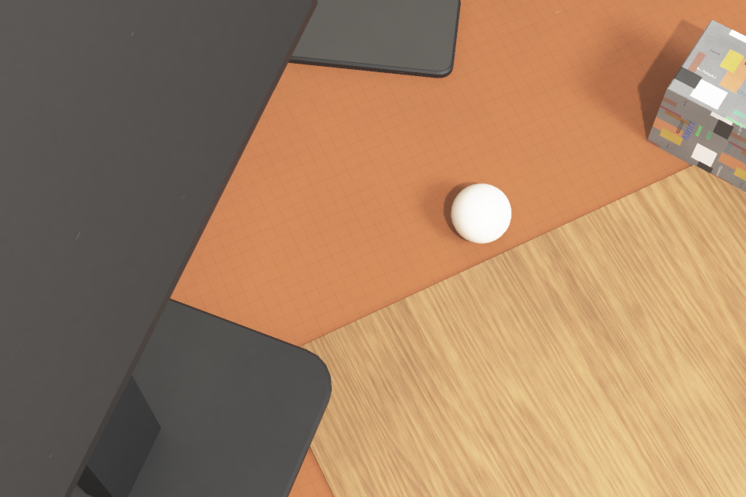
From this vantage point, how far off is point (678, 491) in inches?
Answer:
~30.8 inches
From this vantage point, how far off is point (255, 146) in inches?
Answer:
~35.1 inches
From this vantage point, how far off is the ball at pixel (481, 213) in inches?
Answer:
~32.5 inches
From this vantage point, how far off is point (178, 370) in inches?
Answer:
~31.8 inches
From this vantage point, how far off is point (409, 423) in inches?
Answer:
~31.6 inches
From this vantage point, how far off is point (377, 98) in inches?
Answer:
~35.7 inches
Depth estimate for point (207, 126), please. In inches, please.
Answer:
~25.5 inches
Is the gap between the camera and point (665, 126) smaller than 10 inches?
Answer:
No
